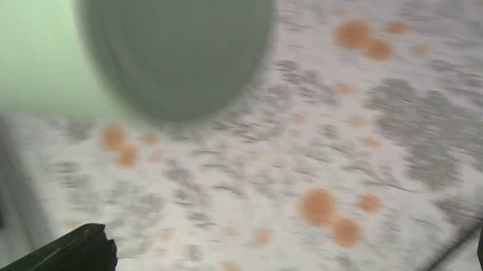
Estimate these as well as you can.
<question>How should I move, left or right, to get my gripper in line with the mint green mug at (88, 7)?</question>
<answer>Left.</answer>
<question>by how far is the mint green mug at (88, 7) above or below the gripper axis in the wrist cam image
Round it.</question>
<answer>Nudge it 0.06m up.</answer>
